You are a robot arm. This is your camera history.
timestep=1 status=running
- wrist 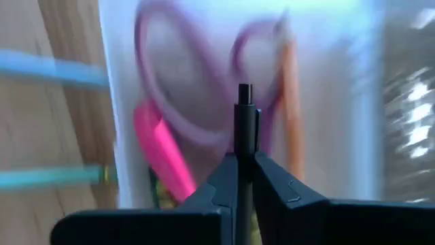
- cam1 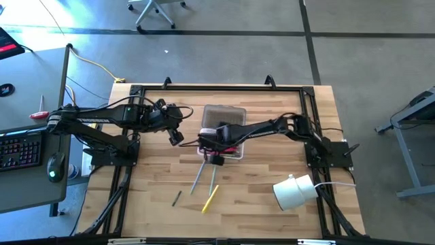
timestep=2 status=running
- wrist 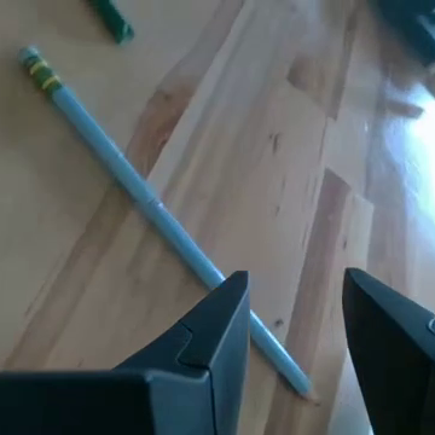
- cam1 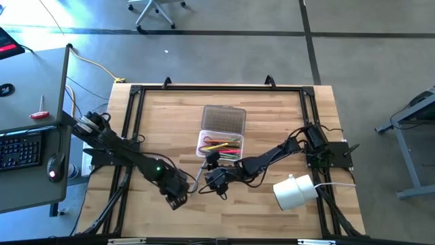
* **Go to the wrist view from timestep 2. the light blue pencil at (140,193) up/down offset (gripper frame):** up 1.1 centimeters
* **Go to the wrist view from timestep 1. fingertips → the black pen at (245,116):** 2.4 centimeters
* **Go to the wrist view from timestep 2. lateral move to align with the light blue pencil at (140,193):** left 5.5 centimeters
